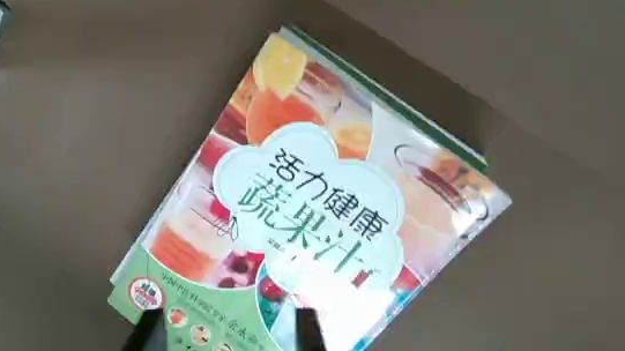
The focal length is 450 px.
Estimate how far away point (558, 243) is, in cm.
31.9
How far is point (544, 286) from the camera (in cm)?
32.8
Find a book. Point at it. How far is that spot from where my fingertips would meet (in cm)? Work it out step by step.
Where the fingertips would meet: pixel (232, 324), depth ≈ 15.6 cm
Book: pixel (322, 198), depth ≈ 29.4 cm
Ahead = object depth - fingertip depth = 29.4 - 15.6 = 13.8 cm
Right of the fingertips ≈ 5.2 cm
Down from the fingertips ≈ -3.5 cm
Total distance = √(ahead² + right² + down²) = √(13.8² + 5.2² + (-3.5)²) = 15.2 cm
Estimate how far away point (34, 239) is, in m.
0.42
